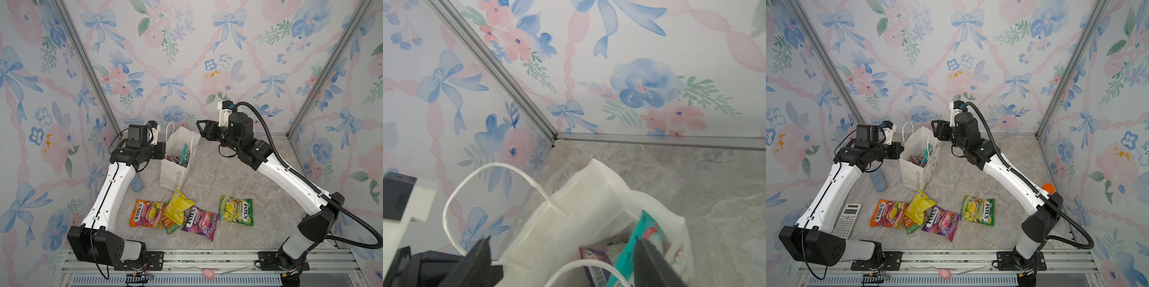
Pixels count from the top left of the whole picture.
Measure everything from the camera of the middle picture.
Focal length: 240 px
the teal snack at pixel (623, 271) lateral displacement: Right by 6.9 cm
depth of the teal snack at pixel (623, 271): 29.2 cm
